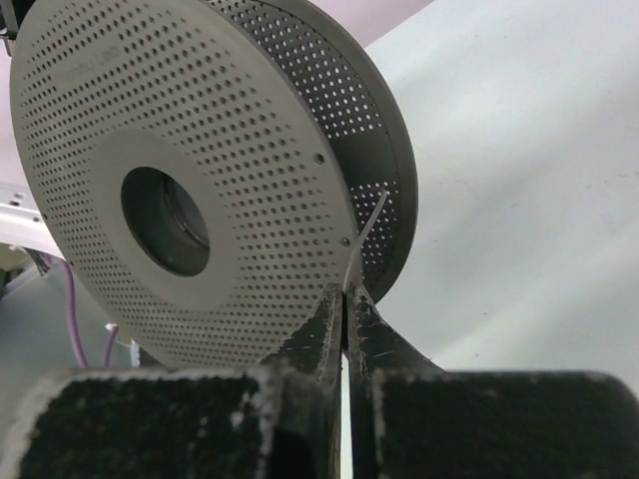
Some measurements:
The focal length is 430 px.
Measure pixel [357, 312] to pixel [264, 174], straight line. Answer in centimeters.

7.1 cm

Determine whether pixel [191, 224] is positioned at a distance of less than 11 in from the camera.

yes

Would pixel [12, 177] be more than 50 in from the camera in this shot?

no

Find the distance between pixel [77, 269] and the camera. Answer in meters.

0.259 m

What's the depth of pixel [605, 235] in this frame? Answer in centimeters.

35.6 cm

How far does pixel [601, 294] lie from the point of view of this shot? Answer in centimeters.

33.0 cm

